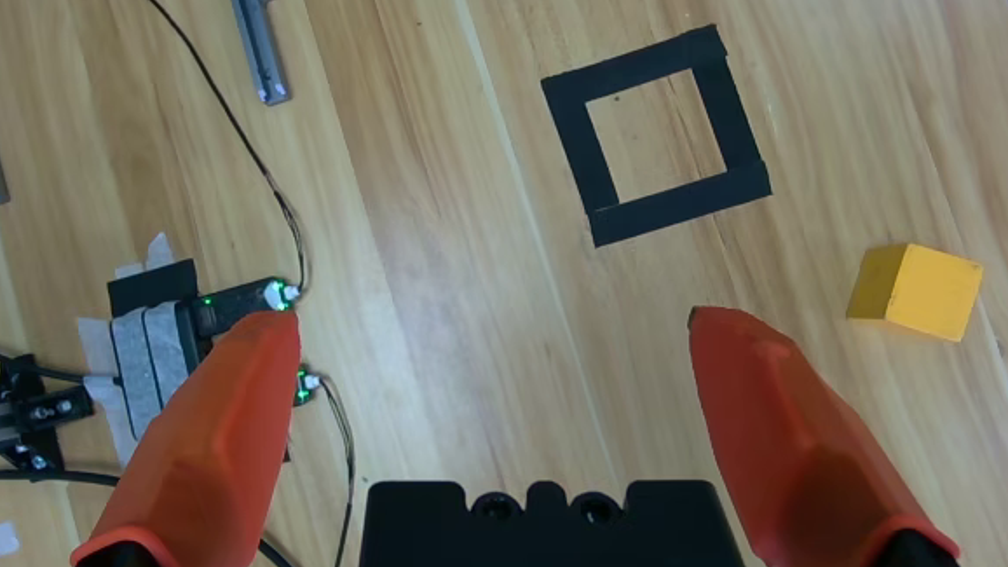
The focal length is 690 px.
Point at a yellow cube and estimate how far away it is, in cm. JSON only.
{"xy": [914, 292], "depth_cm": 33.3}
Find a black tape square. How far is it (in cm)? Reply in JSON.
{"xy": [656, 133], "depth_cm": 38.6}
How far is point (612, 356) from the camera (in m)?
0.384
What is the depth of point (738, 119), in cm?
38.2
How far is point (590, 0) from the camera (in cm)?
39.2
